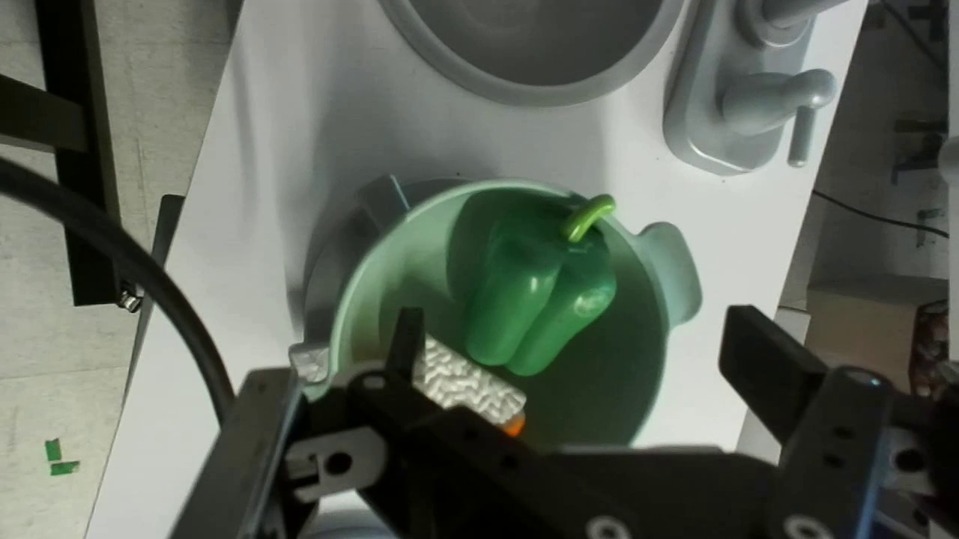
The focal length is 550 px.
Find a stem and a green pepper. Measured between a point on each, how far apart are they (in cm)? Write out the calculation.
Stem: pixel (587, 218), depth ≈ 17.2 cm
Green pepper: pixel (536, 296), depth ≈ 17.2 cm
Difference in the image plane ≈ 2.9 cm
Depth difference = 17.2 - 17.2 = 0.0 cm
Total distance = √(difference in the image plane² + depth difference²) = √(2.9² + 0.0²) = 2.9 cm
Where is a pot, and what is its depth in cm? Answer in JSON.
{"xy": [611, 397], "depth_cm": 19.7}
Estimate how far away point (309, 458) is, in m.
0.109
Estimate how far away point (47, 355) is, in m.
1.010
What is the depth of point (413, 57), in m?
0.245
